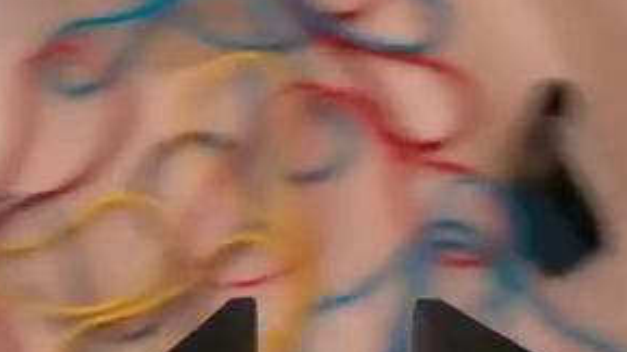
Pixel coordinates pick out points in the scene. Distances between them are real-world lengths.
The Euclidean distance from the point at (562,255) to the point at (270,287) measures 8.6 cm.
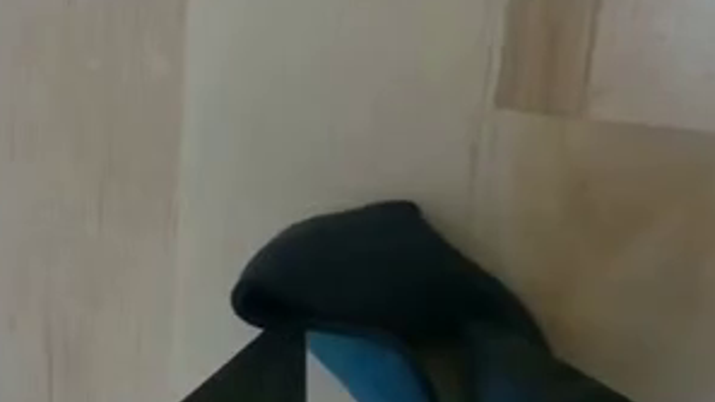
The Euclidean distance from the point at (66,400) to the point at (176,116) measures 5.2 cm.
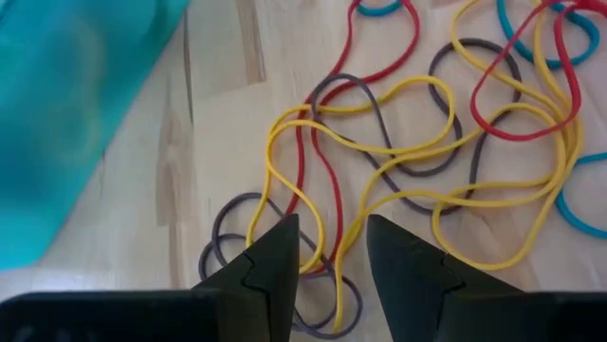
The Euclidean distance from the point at (372,266) to the point at (407,51) measures 10.1 cm.
